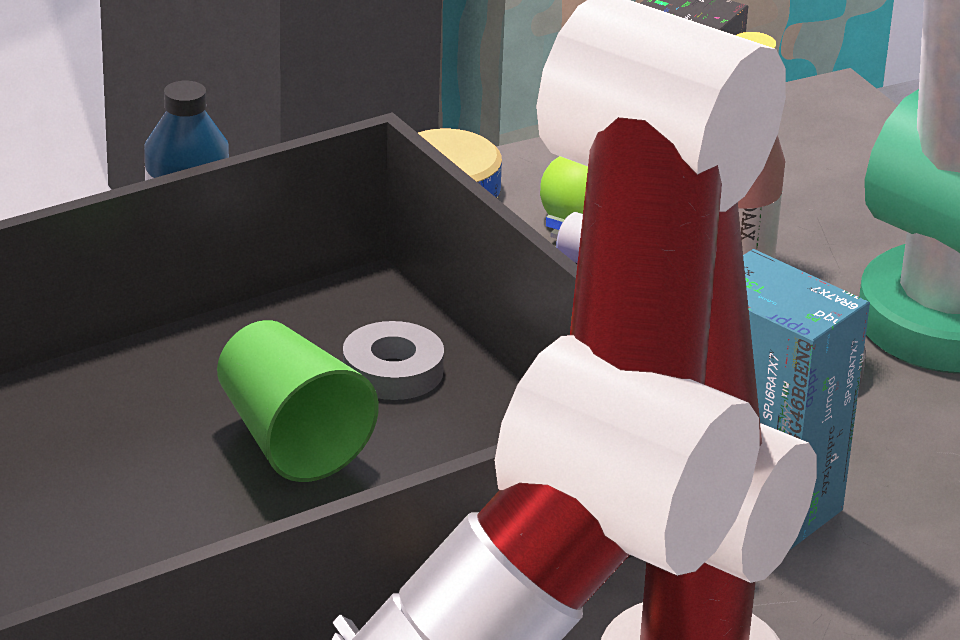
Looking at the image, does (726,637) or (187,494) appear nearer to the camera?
(726,637)

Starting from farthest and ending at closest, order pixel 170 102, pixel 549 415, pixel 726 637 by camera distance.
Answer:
pixel 170 102
pixel 726 637
pixel 549 415

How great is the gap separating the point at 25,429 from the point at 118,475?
85 millimetres

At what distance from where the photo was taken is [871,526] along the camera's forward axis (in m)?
1.867

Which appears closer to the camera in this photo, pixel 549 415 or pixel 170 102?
pixel 549 415

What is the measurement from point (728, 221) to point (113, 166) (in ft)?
7.427

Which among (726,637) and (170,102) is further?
(170,102)

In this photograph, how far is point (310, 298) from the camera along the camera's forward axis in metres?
2.071

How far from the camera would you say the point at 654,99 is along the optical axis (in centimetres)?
136.4

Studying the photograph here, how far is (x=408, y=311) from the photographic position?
206.1 cm

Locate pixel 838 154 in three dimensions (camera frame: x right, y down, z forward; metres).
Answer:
(0.291, -0.134, 2.283)

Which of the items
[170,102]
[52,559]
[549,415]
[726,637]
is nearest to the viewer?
[549,415]

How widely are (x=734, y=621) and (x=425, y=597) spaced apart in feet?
1.250

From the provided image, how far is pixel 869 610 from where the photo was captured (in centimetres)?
179.3

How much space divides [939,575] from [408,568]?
1.175ft

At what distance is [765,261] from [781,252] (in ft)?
1.087

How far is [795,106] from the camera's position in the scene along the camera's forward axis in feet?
7.706

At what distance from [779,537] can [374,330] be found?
468 mm

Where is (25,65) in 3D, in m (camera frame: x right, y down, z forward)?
(-0.635, -0.356, 3.938)

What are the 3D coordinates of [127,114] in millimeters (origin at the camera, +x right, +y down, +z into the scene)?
(-440, -257, 3520)

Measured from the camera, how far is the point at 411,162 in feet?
6.702

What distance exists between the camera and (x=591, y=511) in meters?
1.299

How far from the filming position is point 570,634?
176.3 centimetres
